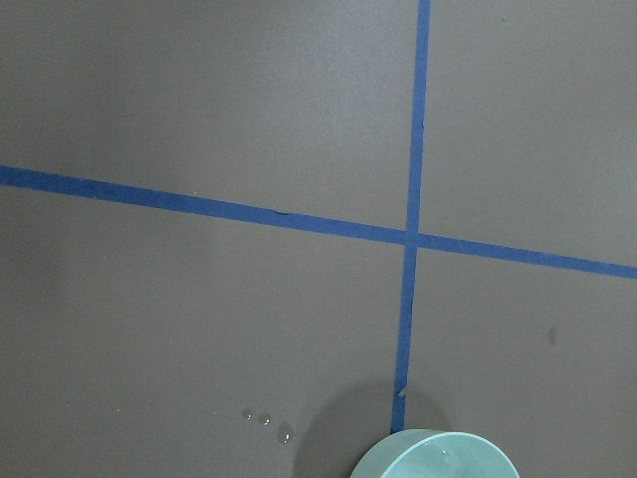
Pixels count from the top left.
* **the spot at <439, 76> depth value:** 0.34 m
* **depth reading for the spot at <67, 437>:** 0.24 m
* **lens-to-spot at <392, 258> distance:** 0.32 m
